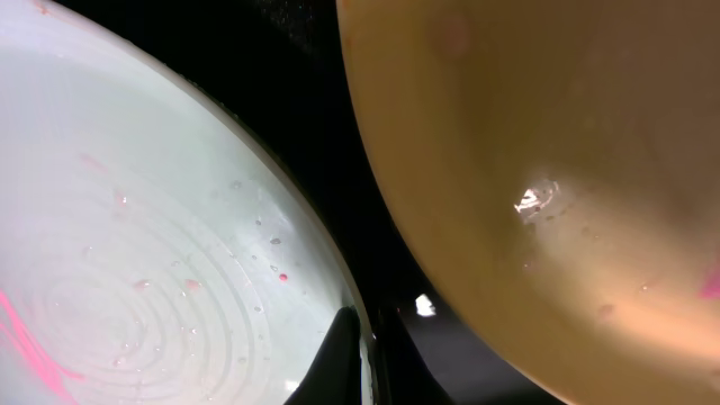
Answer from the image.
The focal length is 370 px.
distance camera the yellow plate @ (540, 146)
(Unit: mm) Somewhere near 76 mm.
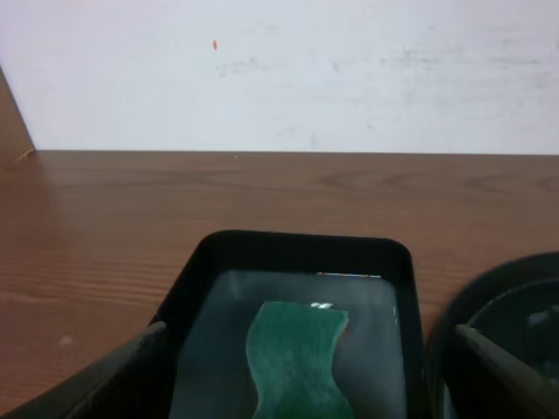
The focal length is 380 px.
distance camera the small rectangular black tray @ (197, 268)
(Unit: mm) Somewhere near 336 mm.
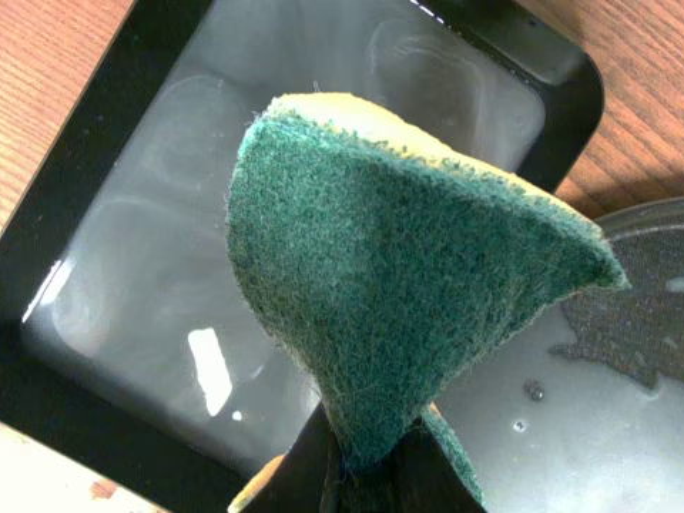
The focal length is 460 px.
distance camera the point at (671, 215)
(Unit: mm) Somewhere near 231 mm.
